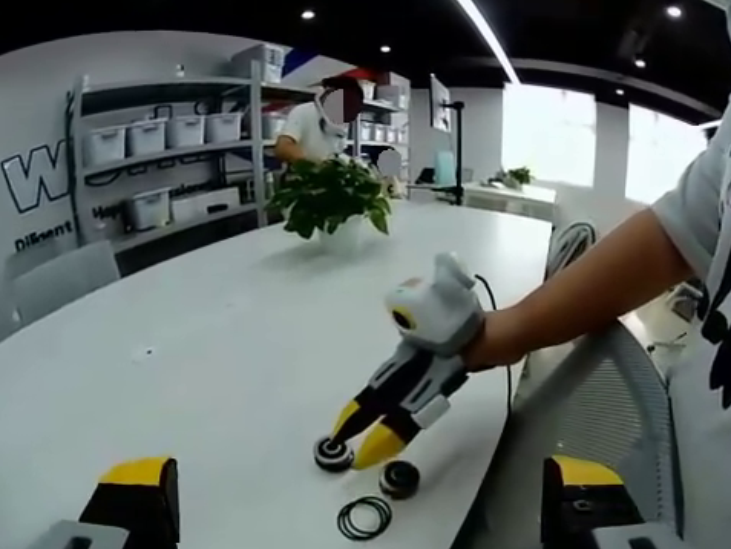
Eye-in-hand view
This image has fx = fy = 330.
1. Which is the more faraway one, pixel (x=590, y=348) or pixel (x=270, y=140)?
Pixel (x=270, y=140)
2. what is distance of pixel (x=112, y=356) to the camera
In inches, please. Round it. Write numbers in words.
Nineteen inches
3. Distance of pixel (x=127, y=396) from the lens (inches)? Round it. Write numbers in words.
Sixteen inches
